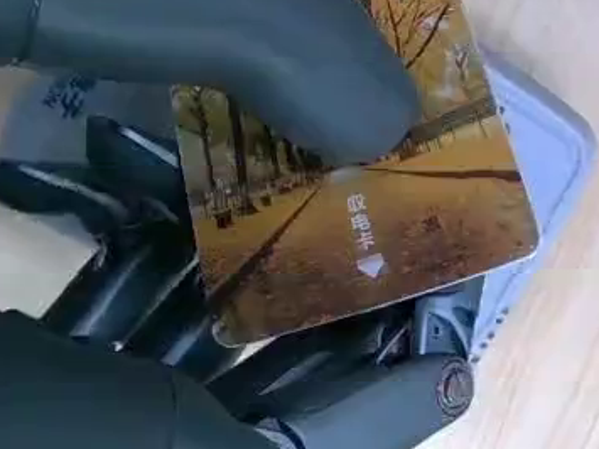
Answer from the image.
The depth of the spot at x=409, y=237 is 5 inches.
Checking the spot at x=598, y=151 against the spot at x=458, y=102, the one with less depth is the spot at x=458, y=102.
The spot at x=451, y=24 is at a depth of 5 inches.
The z-distance from the camera to the spot at x=591, y=161 is 7 inches.
The camera sees the spot at x=584, y=81 at a depth of 8 inches.
From the look of it, the spot at x=78, y=124 is 7 inches from the camera.
